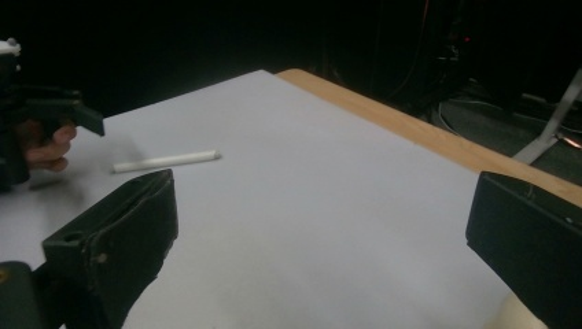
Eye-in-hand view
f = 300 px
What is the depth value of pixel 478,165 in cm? The distance from the camera to pixel 478,165 comes out to 42.1 centimeters.
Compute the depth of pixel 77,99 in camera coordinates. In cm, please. In camera coordinates, pixel 77,99 has a depth of 34.2 centimeters.
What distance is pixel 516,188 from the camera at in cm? Seen from the camera, pixel 516,188 lies at a depth of 7.5 centimeters.
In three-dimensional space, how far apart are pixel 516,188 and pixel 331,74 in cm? The distance from pixel 516,188 to pixel 331,74 is 162.4 centimeters.
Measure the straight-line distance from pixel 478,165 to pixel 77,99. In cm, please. The segment joining pixel 478,165 and pixel 77,99 has a length of 52.5 centimeters.
